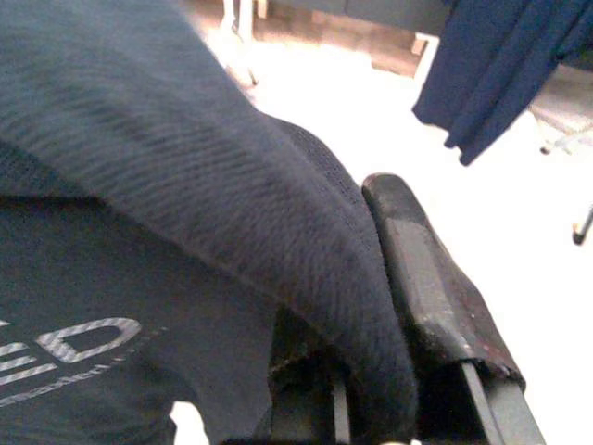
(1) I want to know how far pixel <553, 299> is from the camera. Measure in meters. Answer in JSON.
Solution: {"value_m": 0.903}
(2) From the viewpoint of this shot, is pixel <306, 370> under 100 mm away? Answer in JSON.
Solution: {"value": true}
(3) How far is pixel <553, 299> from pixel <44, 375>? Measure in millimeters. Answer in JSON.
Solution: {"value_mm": 1056}
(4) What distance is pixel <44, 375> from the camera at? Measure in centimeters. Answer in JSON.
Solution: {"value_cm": 15.9}
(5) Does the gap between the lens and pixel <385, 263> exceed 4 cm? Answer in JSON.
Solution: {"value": true}
